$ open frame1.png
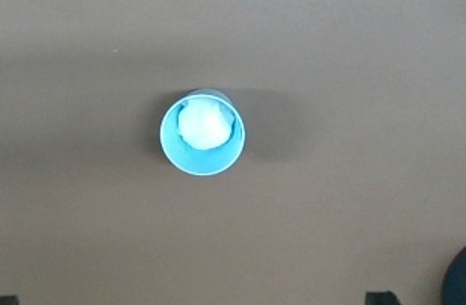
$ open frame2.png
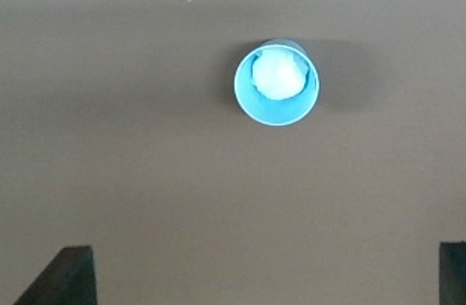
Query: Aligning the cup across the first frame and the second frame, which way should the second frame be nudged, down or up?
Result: down
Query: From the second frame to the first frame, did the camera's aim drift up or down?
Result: up
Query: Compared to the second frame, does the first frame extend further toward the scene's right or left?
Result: right
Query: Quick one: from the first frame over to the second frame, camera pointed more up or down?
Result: down
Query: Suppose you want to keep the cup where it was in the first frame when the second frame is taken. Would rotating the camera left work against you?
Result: yes
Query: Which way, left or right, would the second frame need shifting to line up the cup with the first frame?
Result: left
